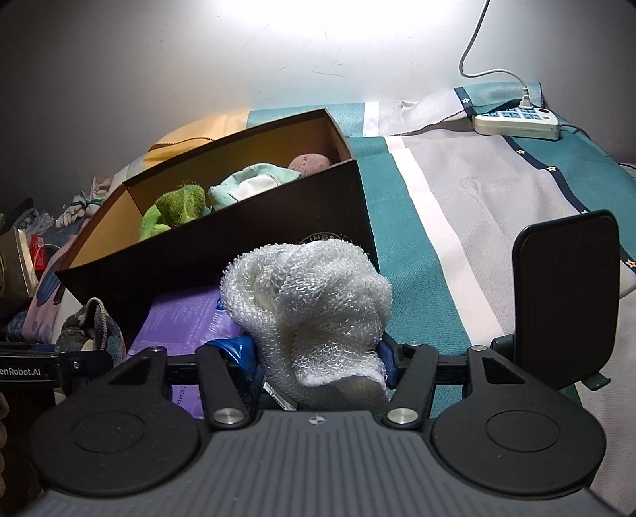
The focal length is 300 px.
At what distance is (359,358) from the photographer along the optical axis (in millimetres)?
107

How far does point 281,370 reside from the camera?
4.33 inches

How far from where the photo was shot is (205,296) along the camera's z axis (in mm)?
202

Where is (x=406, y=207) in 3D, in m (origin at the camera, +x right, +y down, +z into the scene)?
(0.101, -0.058, 0.330)

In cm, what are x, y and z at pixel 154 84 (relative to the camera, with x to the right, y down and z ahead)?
(-37.5, -39.7, 51.3)

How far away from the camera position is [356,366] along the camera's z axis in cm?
10.4

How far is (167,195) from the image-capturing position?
28.8 centimetres

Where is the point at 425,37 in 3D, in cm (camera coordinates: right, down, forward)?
(21.0, -43.2, 43.4)

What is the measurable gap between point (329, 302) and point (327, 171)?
0.370 feet

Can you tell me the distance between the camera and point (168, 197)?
28.7 cm

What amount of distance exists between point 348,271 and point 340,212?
0.11 meters

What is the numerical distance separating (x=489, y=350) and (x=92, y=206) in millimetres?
909

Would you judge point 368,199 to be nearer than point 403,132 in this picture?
Yes

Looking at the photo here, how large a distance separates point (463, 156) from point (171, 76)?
60.5cm

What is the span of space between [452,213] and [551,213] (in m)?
0.12

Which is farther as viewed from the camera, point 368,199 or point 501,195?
point 368,199

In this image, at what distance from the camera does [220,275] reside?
22.5cm

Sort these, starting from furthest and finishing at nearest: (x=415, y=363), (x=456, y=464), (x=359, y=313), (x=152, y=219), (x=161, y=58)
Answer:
(x=161, y=58)
(x=152, y=219)
(x=359, y=313)
(x=415, y=363)
(x=456, y=464)

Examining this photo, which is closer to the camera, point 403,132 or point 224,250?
point 224,250

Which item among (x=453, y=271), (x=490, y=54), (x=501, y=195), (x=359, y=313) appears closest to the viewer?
(x=359, y=313)

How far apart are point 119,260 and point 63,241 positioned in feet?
2.14

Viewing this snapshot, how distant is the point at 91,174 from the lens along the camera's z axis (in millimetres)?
661

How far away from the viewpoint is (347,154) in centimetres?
22.4
